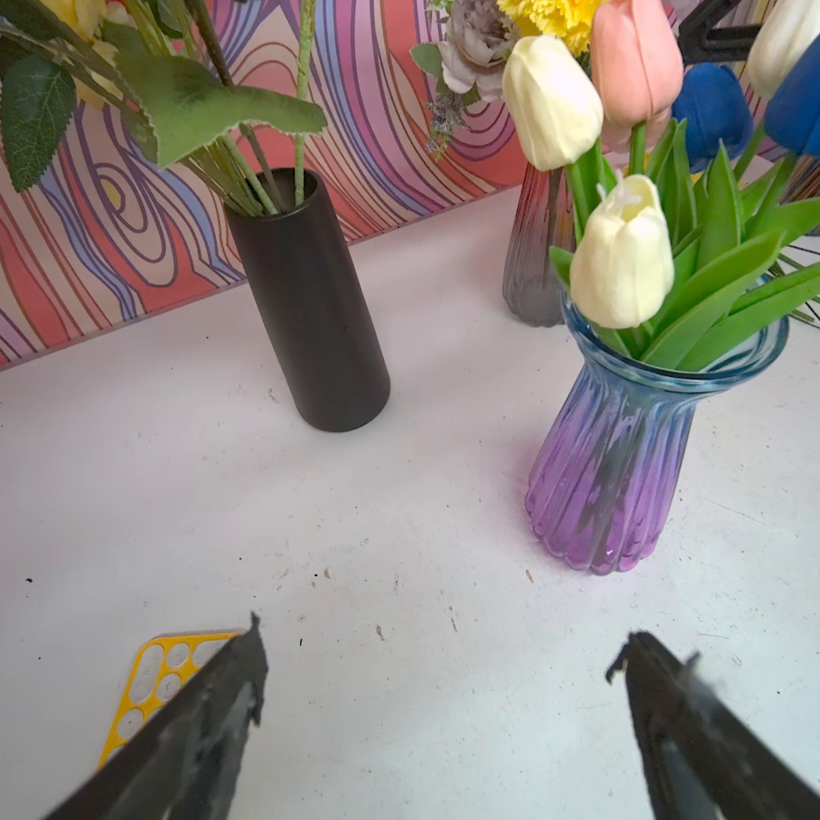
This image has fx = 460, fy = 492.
**Question:** Which vertical direction in the frame gets the pink tulip at (633, 44) over to the purple vase at (606, 468)?
**Answer:** Down

**Question:** Looking at the purple vase at (606, 468), would the pink tulip at (633, 44) have to come closer to the camera or go farther from it to end up there?
**Answer:** Farther

**Question:** Based on the image, should the gripper go right or left to steer clear of the pink tulip at (633, 44)?
**Answer:** Left

**Question:** The purple vase at (606, 468) right or left of gripper?
**Answer:** Right

